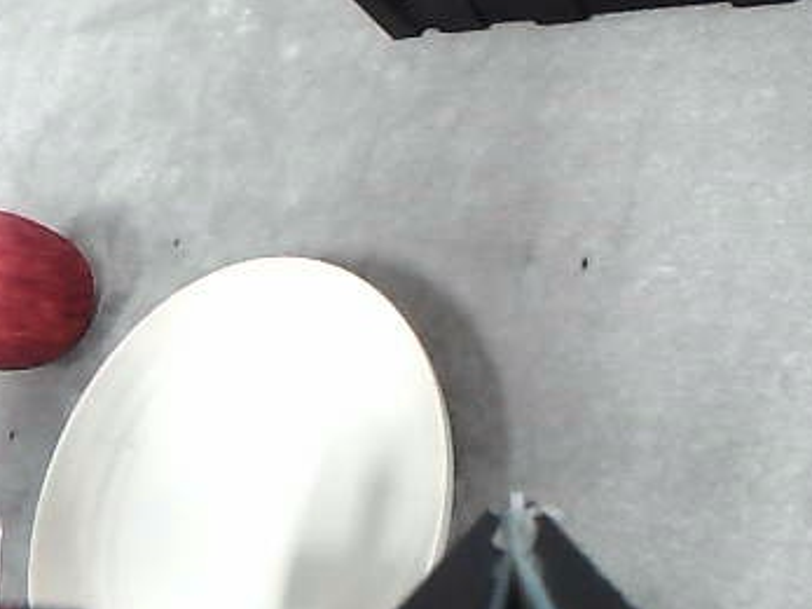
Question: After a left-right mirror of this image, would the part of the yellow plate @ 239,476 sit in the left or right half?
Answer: right

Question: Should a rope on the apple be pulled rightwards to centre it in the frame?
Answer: yes

